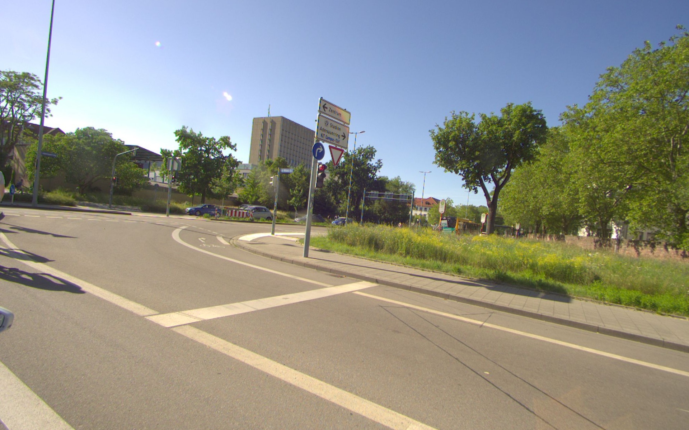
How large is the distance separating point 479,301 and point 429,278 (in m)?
2.43

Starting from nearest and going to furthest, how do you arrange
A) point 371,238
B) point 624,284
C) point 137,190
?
point 624,284
point 371,238
point 137,190

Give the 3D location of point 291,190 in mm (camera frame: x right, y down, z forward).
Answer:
(-10620, -6494, 69592)

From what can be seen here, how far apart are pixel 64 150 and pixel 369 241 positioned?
39.6 meters

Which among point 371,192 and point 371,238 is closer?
point 371,238

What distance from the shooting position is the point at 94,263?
24.6ft

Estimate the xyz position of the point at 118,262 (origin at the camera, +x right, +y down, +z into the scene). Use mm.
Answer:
(-5118, 828, 7983)

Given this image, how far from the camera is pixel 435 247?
13.6 m

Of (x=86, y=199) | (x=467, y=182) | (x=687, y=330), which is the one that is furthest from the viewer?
(x=86, y=199)

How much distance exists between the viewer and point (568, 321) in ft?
24.2

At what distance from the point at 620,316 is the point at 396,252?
7.62m

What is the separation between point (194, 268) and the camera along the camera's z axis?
8.44m

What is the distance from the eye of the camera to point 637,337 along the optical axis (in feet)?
22.3

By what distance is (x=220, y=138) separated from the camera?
5446 cm

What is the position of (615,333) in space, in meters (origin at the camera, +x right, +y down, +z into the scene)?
(5.30, 2.06, 6.97)

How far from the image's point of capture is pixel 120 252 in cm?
946

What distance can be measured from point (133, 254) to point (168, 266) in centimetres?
166

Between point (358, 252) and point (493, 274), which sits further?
point (358, 252)

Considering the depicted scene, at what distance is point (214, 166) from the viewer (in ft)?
165

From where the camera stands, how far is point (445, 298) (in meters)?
8.66

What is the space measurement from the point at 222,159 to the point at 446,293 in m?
52.3

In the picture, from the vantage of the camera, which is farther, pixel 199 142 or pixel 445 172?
pixel 199 142

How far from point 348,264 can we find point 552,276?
6700 millimetres
